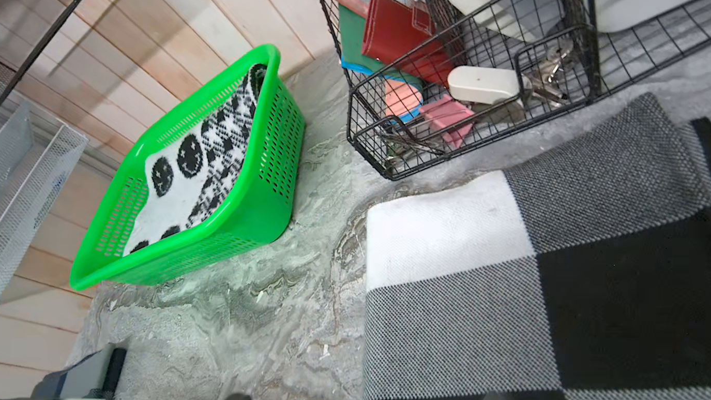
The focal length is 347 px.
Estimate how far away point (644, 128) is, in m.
0.22
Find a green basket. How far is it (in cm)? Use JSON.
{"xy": [271, 160], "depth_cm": 39.6}
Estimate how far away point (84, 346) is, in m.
0.62
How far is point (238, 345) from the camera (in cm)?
38.6
